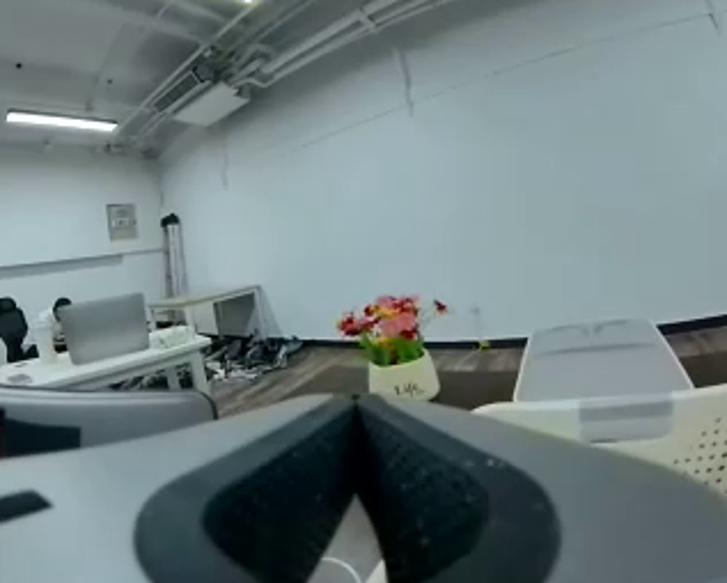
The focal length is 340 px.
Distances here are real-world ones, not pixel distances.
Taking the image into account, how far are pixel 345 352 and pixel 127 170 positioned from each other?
13.653 feet

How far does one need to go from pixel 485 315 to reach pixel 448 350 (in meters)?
0.441

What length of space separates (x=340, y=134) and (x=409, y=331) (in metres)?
2.925

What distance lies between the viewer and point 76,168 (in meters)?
3.679

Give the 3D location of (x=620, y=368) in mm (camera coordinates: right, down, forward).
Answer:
(332, 112, 398)

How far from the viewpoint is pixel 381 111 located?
276.4cm

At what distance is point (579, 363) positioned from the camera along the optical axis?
0.442 metres

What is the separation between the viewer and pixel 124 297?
127.1 centimetres

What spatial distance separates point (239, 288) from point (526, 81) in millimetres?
3447

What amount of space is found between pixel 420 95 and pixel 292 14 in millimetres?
1411

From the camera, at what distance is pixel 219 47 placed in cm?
260.6

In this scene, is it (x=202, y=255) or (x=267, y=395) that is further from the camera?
(x=202, y=255)

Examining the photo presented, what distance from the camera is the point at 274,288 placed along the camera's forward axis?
12.611 ft

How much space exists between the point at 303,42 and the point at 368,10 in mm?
638

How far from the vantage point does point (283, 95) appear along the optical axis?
328.4cm

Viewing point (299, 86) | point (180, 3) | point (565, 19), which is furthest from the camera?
point (299, 86)

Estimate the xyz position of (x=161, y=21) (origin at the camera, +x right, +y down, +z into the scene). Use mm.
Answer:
(-1823, -2314, 2194)

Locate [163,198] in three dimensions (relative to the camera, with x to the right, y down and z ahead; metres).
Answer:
(-3.156, -1.371, 4.819)

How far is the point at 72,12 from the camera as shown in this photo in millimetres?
1829

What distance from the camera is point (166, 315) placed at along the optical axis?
13.633 ft

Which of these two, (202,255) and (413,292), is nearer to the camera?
(413,292)

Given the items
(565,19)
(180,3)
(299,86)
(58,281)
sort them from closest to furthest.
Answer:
(565,19) < (180,3) < (299,86) < (58,281)

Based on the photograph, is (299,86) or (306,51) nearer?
(306,51)
